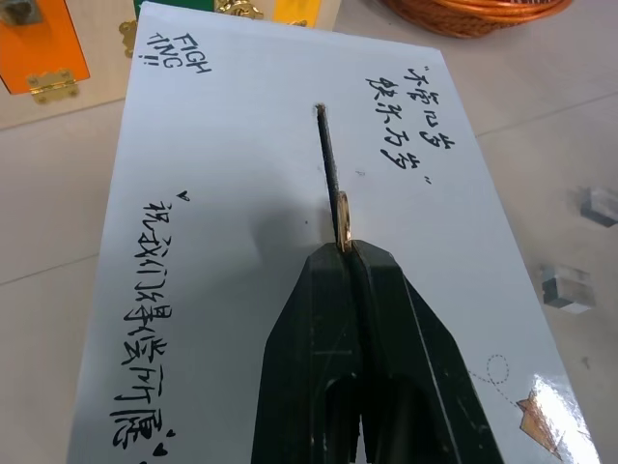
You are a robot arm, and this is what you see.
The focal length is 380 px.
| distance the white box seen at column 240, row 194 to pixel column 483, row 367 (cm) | 8.1 |
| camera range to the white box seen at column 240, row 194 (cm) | 10.9 |
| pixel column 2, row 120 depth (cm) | 26.2 |
